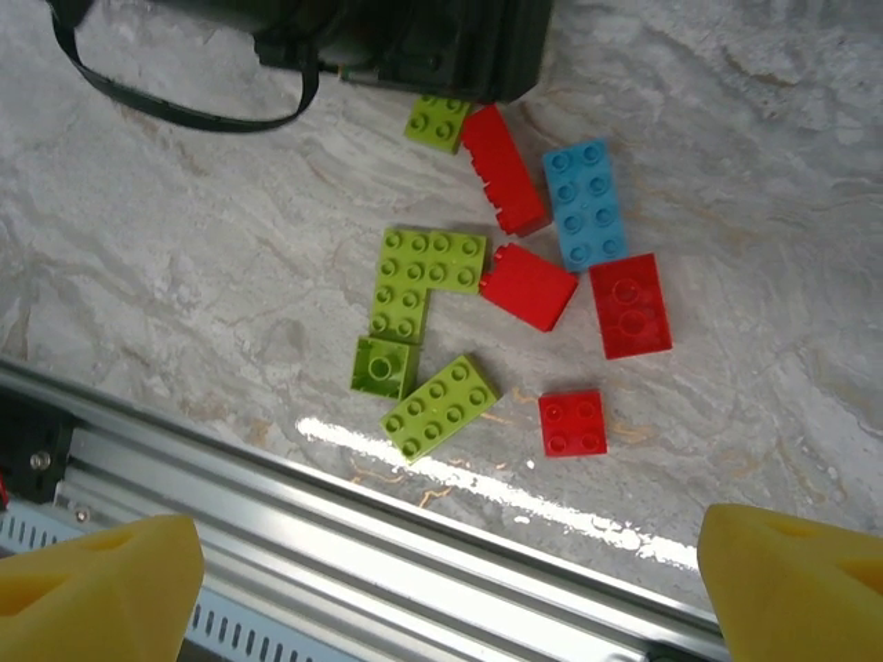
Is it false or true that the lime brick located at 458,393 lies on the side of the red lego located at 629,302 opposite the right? true
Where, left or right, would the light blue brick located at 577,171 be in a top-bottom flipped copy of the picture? right
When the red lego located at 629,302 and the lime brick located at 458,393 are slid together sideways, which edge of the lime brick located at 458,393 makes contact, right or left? right
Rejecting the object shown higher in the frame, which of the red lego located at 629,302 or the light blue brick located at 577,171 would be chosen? the red lego
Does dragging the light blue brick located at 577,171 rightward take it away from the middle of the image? yes
